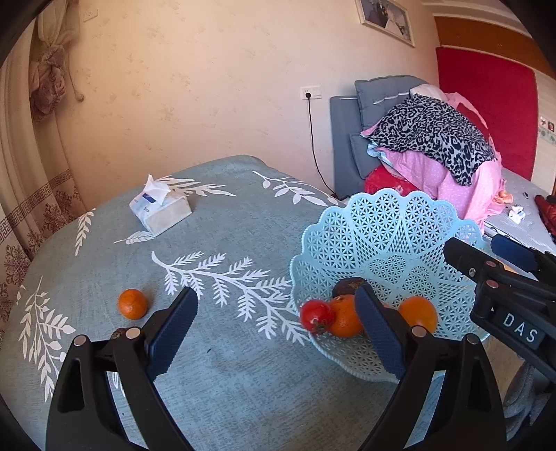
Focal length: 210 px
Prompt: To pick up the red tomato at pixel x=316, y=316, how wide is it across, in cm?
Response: approx. 2.5 centimetres

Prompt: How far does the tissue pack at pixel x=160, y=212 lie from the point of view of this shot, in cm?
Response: approx. 34.1 centimetres

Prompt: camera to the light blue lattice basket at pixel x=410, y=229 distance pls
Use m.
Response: approx. 0.229 metres

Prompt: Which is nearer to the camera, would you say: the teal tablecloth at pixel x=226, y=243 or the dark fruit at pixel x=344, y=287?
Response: the dark fruit

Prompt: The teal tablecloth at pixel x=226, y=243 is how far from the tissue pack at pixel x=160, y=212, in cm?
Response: approx. 14.3 centimetres

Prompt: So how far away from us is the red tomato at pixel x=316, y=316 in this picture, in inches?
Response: approx. 5.6 inches

